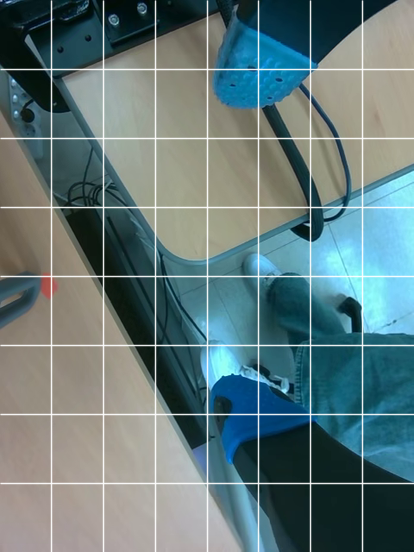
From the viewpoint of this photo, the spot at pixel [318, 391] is 66.4 centimetres away.
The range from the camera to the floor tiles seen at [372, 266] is 132.3 centimetres.
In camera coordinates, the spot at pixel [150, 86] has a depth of 35.5 centimetres.
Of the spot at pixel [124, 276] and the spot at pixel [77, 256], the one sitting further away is the spot at pixel [124, 276].
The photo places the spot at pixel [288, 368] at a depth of 128.8 centimetres.
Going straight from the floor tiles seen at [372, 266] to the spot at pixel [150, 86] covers 120.0 centimetres.
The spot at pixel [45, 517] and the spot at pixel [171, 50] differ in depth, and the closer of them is the spot at pixel [171, 50].
